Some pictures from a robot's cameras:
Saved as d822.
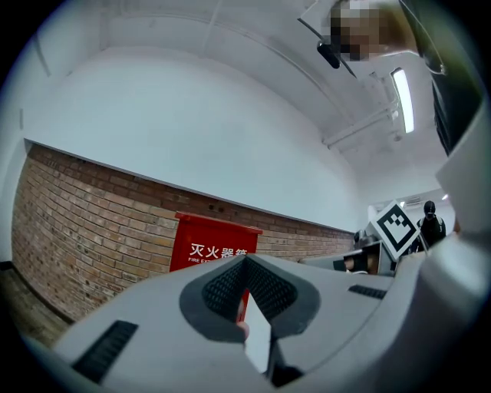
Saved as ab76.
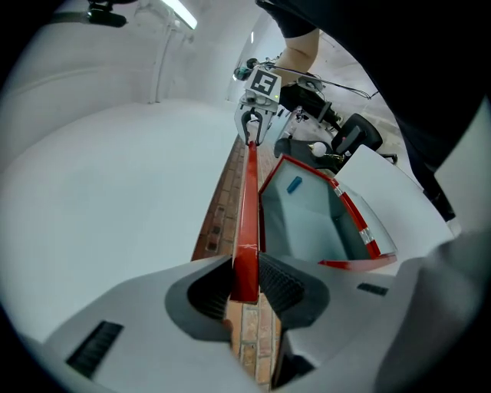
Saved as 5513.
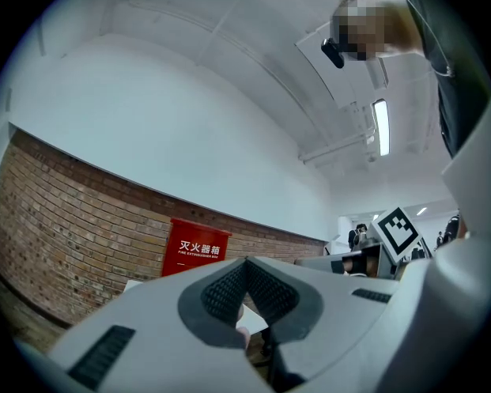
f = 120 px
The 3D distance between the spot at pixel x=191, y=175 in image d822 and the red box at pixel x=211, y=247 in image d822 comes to 458 millimeters.
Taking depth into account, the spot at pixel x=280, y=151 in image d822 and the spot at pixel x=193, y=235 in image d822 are 1067 millimeters apart.
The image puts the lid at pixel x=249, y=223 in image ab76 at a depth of 139 millimeters.
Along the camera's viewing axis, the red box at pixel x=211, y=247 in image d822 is 403 millimeters out.
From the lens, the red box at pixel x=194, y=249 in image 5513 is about 578 millimeters away.
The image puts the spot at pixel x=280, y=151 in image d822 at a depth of 1089 millimeters.
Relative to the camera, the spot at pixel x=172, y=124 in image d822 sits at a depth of 655 millimeters.
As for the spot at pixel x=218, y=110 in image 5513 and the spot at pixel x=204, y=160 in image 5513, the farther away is the spot at pixel x=218, y=110 in image 5513.
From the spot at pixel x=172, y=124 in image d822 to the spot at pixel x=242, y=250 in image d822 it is 905 millimeters.
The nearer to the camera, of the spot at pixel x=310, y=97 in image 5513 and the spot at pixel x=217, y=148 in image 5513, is the spot at pixel x=217, y=148 in image 5513.
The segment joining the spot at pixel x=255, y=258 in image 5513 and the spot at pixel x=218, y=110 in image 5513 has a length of 1476 millimeters.
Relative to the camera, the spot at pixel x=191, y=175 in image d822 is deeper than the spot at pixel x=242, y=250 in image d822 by 214 millimeters.
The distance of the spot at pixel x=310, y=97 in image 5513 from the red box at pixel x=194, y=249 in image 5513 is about 2476 millimeters.
